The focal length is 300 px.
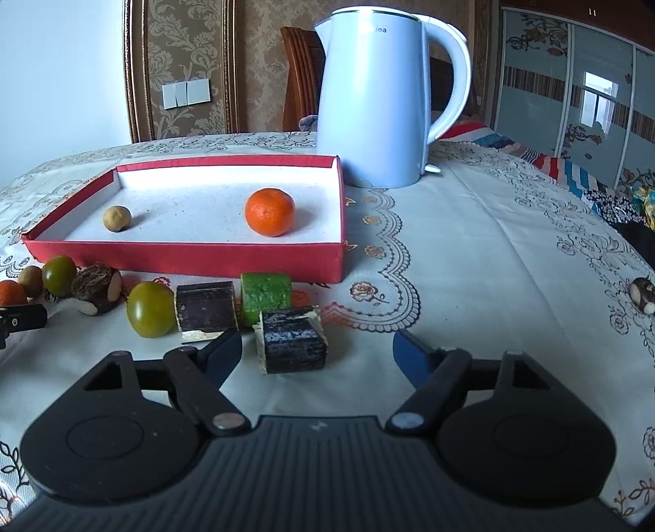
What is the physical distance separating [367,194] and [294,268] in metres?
0.177

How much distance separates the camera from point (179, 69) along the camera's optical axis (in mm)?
818

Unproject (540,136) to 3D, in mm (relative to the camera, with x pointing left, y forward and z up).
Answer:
(-2408, 2452, 1326)

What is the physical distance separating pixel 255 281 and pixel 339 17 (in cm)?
33.0

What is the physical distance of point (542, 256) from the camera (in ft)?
0.805

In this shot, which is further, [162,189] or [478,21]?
[478,21]

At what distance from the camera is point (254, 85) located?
1.067 metres

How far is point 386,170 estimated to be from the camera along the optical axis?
1.173 ft

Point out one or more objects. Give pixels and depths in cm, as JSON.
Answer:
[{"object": "red tray", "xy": [184, 260], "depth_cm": 20.1}, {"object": "brown block", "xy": [207, 307], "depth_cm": 15.3}, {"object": "small tan fruit", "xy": [117, 218], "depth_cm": 25.6}, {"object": "dark cut block", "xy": [293, 342], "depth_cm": 13.5}, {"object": "white kettle", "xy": [381, 94], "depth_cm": 31.5}, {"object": "green block", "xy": [266, 297], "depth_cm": 16.3}]

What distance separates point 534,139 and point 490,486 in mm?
3673

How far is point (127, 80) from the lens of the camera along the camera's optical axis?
2.343ft

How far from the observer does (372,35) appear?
276mm

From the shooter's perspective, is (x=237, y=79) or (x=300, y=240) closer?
(x=300, y=240)

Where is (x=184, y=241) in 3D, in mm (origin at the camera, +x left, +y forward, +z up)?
(118, 252, 15)

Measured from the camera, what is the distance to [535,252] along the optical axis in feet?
0.819

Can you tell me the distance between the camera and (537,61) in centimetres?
206.8

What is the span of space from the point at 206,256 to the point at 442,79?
2.123 metres

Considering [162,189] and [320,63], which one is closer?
[162,189]
